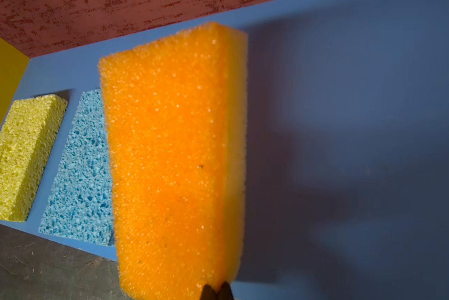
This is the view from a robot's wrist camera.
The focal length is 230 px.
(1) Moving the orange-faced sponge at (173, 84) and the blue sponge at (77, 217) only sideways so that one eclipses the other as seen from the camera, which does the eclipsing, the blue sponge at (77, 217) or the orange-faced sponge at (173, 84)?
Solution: The orange-faced sponge
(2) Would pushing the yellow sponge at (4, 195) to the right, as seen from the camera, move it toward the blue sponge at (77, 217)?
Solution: Yes
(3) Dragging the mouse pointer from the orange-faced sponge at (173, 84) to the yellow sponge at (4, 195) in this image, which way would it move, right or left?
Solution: Left
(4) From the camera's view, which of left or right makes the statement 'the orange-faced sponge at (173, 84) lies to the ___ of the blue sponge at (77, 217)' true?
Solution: Right
